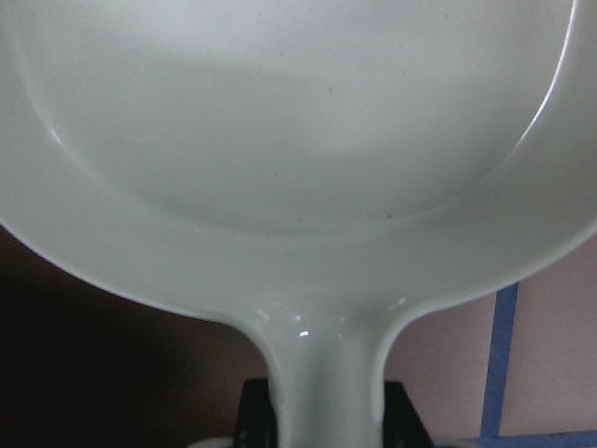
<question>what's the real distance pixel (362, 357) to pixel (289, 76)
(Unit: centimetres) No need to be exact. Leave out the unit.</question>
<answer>10</answer>
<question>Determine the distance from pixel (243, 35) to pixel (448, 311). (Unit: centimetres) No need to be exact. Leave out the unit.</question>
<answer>15</answer>
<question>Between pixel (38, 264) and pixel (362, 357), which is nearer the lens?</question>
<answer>pixel (362, 357)</answer>
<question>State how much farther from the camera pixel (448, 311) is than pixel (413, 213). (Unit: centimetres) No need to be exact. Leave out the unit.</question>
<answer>6</answer>
